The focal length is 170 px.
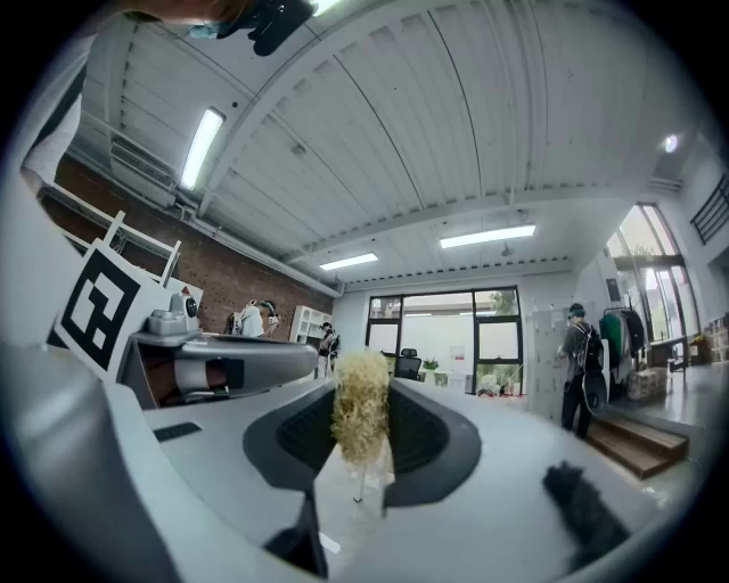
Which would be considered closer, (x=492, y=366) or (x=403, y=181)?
(x=403, y=181)

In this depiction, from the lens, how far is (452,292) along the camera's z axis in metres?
3.77

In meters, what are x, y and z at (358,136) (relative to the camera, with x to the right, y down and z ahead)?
(-0.091, -1.495, 1.292)

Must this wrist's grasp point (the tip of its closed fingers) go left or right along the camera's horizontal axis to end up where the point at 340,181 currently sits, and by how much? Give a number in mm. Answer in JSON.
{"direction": "left", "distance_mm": 326}

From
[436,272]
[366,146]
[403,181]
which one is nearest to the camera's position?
[366,146]

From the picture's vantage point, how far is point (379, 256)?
11.163ft

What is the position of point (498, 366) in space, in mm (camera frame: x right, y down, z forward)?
(2566, 1436, 2750)

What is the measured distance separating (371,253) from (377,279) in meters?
1.87

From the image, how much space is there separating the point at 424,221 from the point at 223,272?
3495 millimetres

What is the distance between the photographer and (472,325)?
3310mm

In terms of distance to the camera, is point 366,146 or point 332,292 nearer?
point 366,146

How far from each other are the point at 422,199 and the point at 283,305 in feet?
11.37

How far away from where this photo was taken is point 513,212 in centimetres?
174.5

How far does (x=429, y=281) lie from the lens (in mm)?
3701

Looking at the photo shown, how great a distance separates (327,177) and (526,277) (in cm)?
400.6

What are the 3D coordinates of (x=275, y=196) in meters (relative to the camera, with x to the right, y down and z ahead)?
(-1.314, -1.375, 2.073)

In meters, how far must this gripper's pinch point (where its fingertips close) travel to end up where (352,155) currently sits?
2.04

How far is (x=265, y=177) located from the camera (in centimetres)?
175.2

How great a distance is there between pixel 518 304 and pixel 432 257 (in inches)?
81.76

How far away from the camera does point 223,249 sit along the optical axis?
2642mm

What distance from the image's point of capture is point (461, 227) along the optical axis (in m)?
2.24

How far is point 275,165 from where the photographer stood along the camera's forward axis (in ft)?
5.27

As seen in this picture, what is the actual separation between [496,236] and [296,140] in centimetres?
248.4

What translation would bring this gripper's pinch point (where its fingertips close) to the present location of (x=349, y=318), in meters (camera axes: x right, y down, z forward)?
(-0.507, 0.639, 4.560)

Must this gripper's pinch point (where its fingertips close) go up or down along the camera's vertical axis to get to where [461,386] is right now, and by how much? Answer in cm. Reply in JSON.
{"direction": "down", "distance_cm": 155.0}

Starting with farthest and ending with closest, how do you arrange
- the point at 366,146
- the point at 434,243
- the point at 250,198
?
the point at 434,243
the point at 250,198
the point at 366,146

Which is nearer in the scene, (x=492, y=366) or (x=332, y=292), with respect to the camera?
(x=492, y=366)
